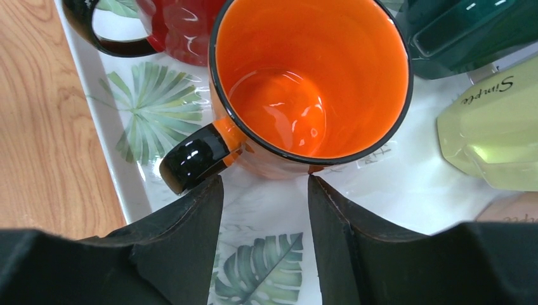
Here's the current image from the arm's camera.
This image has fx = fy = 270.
Question: If you edit the photo so the handle @ (x=206, y=152) and the orange mug @ (x=311, y=85) trade places, would the orange mug @ (x=311, y=85) then be on the left or right of the handle @ (x=206, y=152)?
A. left
B. right
Answer: A

Question: After mirroring the image horizontally, which of the two has the smaller x coordinate, the handle @ (x=206, y=152) or the orange mug @ (x=311, y=85)?
A. the orange mug
B. the handle
Answer: A

Question: Rotate this image 180 degrees: would the handle @ (x=206, y=152) then appear higher than the orange mug @ (x=311, y=85)?
A. yes
B. no
Answer: A

